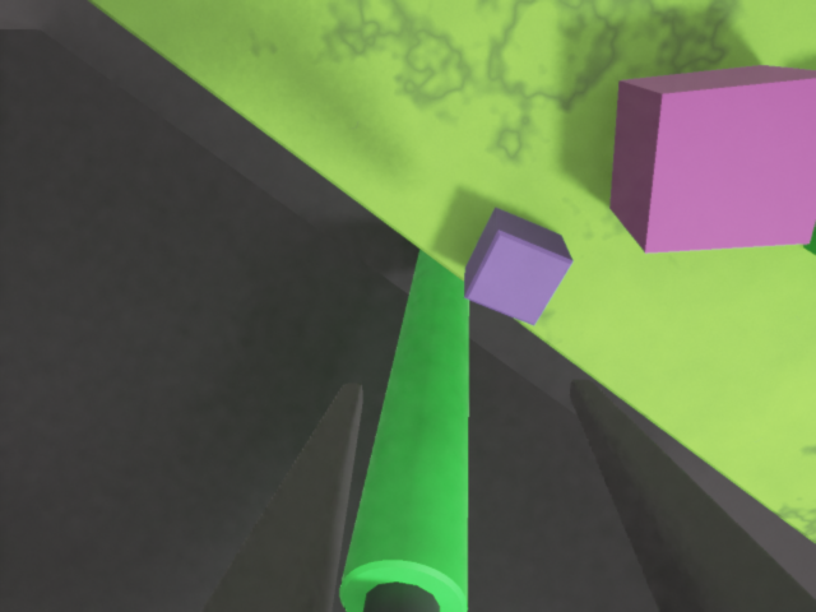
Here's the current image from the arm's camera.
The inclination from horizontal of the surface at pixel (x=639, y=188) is 90 degrees.
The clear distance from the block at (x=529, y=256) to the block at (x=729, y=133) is 0.9 in.
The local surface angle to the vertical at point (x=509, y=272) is 90 degrees.
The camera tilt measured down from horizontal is 61 degrees.
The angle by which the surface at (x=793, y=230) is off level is 0 degrees.
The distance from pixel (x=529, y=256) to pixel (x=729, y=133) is 3.1 in.
